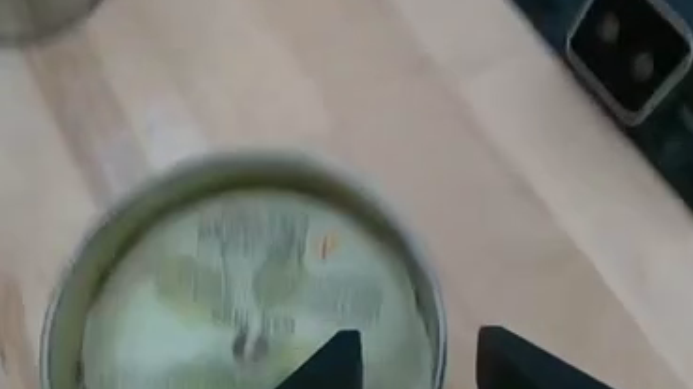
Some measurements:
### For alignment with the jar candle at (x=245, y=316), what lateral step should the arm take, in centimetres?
Left by 3.4 cm.

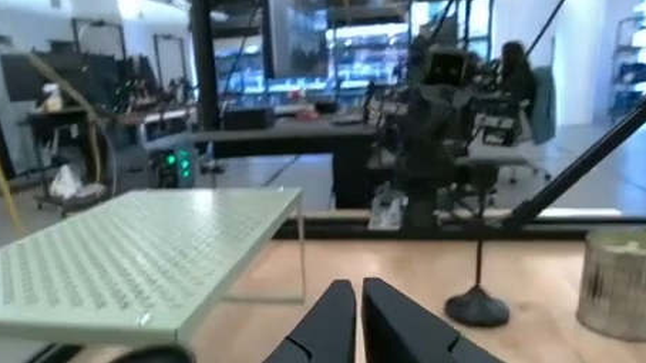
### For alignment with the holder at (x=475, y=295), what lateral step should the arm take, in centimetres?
Right by 17.1 cm.

